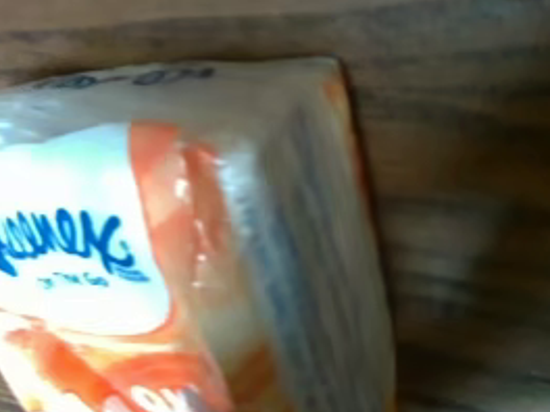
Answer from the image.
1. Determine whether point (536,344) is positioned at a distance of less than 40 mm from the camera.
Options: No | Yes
No
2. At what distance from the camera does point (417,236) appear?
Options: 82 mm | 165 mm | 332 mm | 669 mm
82 mm
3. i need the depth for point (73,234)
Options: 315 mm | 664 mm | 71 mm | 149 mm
71 mm
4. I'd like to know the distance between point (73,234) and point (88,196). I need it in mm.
6 mm
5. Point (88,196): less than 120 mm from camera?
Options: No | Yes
Yes
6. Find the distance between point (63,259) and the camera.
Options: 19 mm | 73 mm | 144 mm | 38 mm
73 mm
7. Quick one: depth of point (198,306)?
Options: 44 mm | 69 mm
69 mm
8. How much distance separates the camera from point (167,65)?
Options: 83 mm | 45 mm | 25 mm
83 mm
